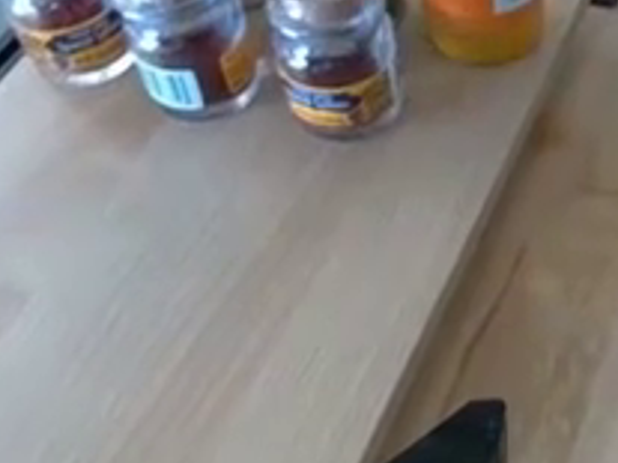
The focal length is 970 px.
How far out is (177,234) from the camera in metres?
0.343

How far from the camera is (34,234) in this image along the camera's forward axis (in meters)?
0.354

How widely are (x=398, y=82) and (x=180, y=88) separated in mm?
76

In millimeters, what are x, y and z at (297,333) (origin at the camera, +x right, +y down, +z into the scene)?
(-2, 32, 311)

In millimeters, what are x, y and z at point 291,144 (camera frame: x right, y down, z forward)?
(-5, -31, 361)

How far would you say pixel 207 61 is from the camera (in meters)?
0.353

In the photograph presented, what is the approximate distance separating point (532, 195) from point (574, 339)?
0.228 ft

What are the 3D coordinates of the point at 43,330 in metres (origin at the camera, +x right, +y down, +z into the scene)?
(-0.080, 0.031, 0.329)

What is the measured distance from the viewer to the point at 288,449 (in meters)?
0.287

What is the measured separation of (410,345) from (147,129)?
0.136 m

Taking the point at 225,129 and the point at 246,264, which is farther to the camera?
the point at 225,129

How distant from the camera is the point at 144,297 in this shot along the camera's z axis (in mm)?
330

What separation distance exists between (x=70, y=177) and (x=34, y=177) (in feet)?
0.041

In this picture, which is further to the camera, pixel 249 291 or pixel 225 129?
pixel 225 129

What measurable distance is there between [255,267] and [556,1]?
0.167 m

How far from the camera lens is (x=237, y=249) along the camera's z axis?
33.6 cm

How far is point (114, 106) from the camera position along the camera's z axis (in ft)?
1.270

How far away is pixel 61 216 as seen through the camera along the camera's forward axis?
35.7cm

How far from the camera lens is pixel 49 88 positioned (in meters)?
0.398
